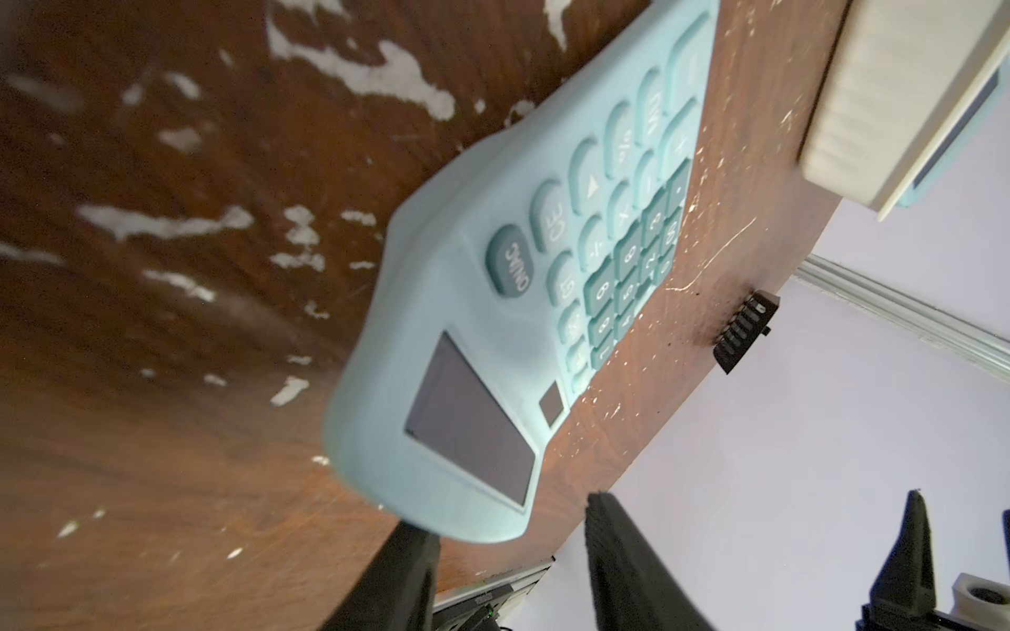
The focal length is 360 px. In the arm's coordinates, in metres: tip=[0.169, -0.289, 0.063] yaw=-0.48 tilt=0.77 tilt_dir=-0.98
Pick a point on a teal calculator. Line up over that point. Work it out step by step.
Teal calculator: pixel (531, 244)
Spot straight below the gripper: (414, 385)
Offset right in the image ~ 0.027 m
Offset up in the image ~ 0.056 m
Image right, in the arm's axes = (cos(yaw), sin(yaw)) = (cos(-0.48), sin(-0.48)) = (0.887, -0.462)
Image up, in the arm's axes = (-sin(yaw), cos(yaw)) = (0.462, 0.887)
Move = offset right * image right + offset up * image up = 0.027 * (0.887, -0.462) + 0.056 * (0.462, 0.887) = (0.050, 0.037) m
Target = tip + move = (0.169, -0.289) + (0.050, 0.037) = (0.219, -0.252) m
Length of the move = sqrt(0.050**2 + 0.037**2) = 0.062 m
Lined up already (within 0.02 m)? 0.062 >= 0.02, so no
